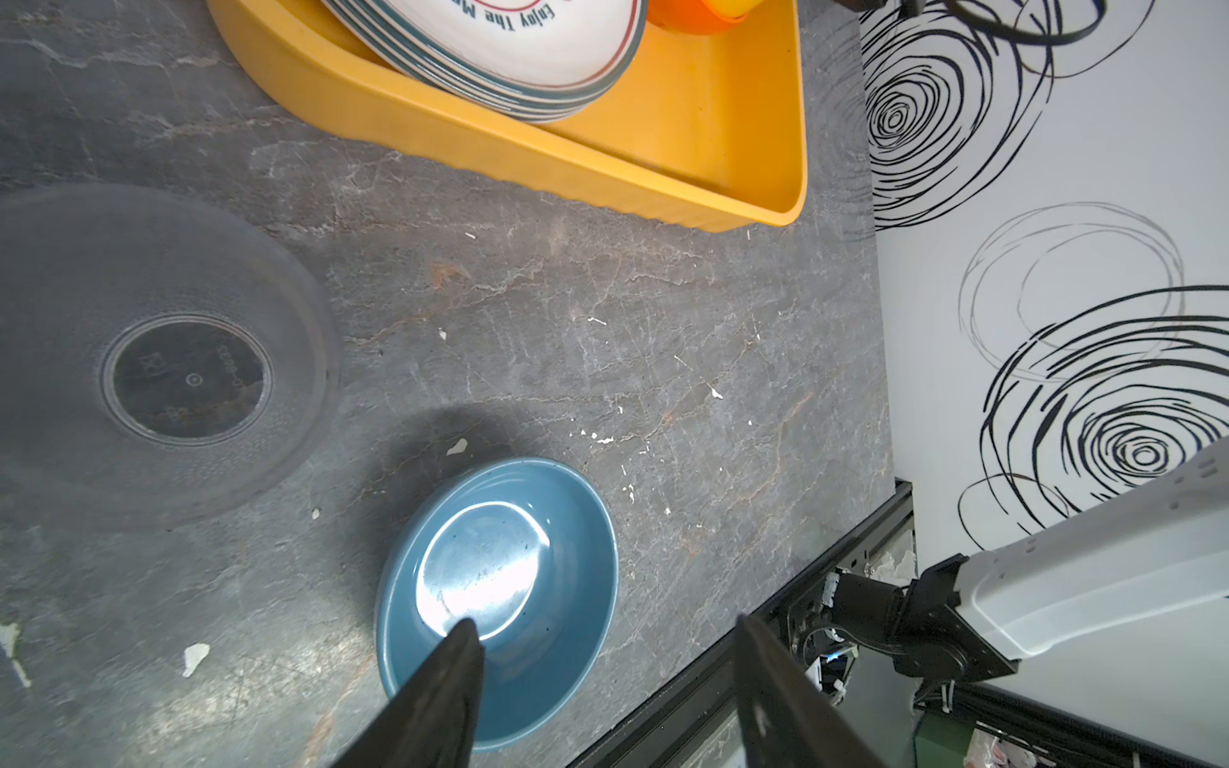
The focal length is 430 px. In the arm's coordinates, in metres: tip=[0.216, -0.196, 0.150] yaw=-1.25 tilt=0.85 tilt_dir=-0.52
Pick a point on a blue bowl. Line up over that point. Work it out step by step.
Blue bowl: pixel (519, 564)
Going straight down, the gripper lands at: (406, 520)
Gap right in the picture ≈ 0.057 m
Gap up in the picture ≈ -0.029 m
Picture right, in the arm's axes = (cos(yaw), sin(yaw)) = (cos(-1.25), sin(-1.25)) = (0.315, -0.949)
Picture up, in the arm's axes = (-sin(yaw), cos(yaw)) = (0.949, 0.315)
Move = gap right · picture right + gap up · picture up = 0.057 · (0.315, -0.949) + (-0.029) · (0.949, 0.315) = (-0.010, -0.063) m
Target = tip + move = (0.216, -0.196) + (-0.010, -0.063) = (0.206, -0.259) m
Distance to move = √((-0.010)² + (-0.063)²) = 0.064 m
Lined up already (within 0.02 m)? 0.064 ≥ 0.02, so no
